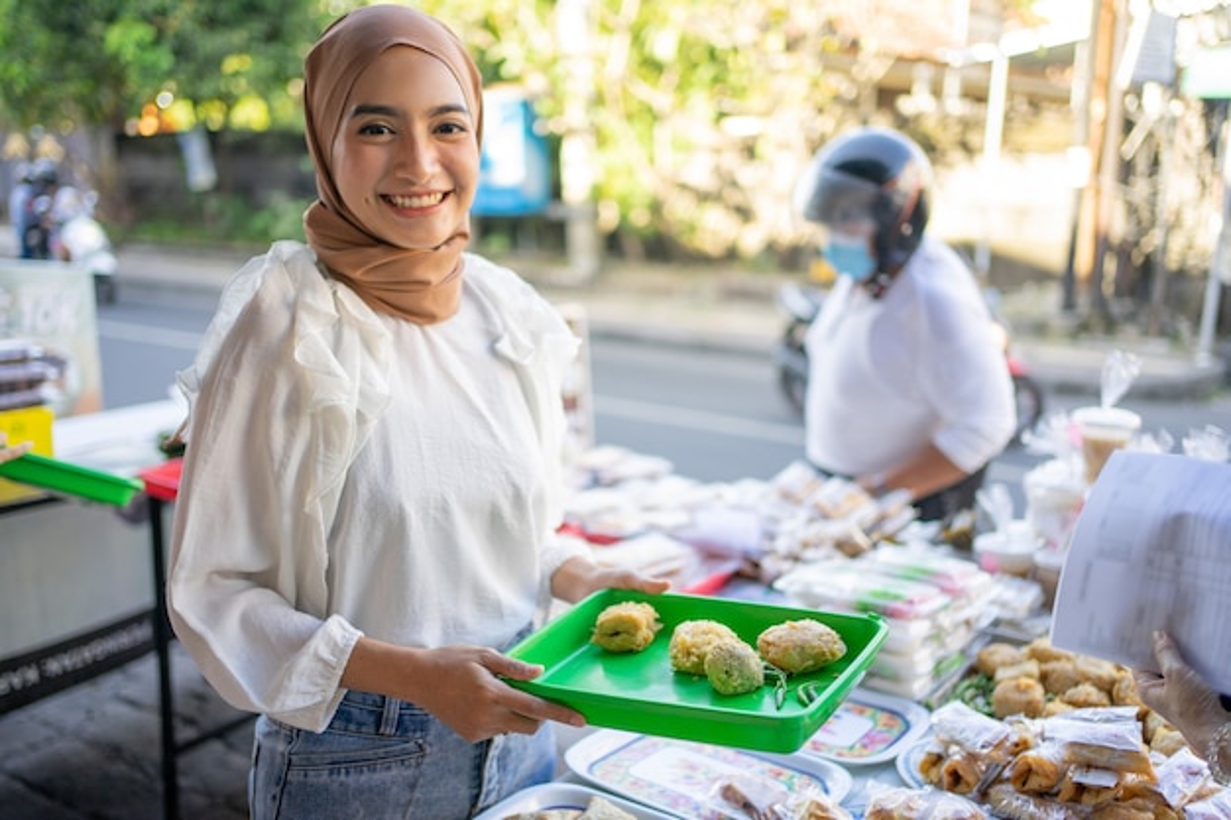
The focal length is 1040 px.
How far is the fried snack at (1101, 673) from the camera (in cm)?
192.2
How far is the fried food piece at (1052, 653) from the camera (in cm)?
200.0
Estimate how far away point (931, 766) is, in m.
1.617
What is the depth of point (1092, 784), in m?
1.472
